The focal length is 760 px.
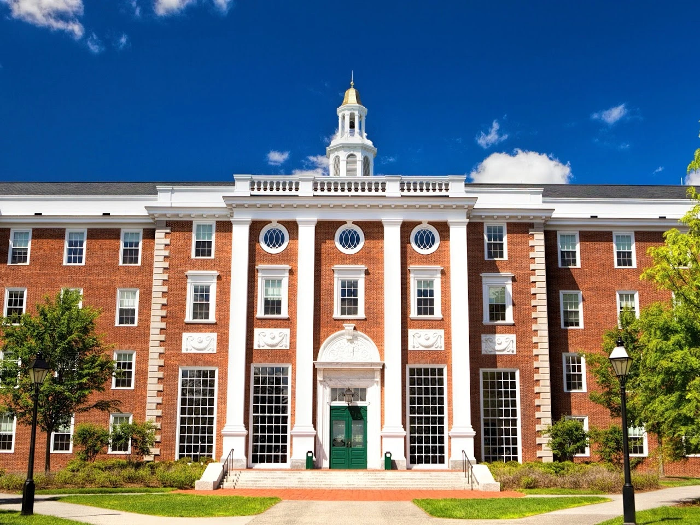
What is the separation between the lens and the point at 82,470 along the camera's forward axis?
29.1 m

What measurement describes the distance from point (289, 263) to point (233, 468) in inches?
361

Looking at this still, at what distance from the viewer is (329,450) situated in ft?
107

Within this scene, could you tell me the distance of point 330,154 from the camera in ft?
141

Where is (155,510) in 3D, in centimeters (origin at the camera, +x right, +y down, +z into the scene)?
(-550, 702, 2156)

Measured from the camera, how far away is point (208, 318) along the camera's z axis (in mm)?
34344

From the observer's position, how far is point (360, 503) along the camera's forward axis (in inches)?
944

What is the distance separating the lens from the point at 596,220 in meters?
36.4

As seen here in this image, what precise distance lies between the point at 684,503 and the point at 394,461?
39.9ft

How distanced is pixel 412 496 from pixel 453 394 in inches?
295

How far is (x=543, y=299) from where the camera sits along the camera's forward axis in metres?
34.8

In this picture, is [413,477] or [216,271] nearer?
[413,477]

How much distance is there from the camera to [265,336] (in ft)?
110

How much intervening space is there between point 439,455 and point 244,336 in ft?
32.3

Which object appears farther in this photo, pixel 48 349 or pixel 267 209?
pixel 267 209

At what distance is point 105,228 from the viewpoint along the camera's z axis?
36594 mm

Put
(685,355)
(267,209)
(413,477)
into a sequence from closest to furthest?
1. (685,355)
2. (413,477)
3. (267,209)

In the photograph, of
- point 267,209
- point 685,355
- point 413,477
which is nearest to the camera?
point 685,355

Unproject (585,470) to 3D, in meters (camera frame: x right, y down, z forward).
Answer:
(8.79, 7.77, 28.42)

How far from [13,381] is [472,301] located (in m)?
19.4

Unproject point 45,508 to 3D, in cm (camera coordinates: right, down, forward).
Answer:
(-875, 709, 2191)

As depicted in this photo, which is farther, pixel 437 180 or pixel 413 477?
pixel 437 180

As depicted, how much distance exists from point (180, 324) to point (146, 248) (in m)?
4.65
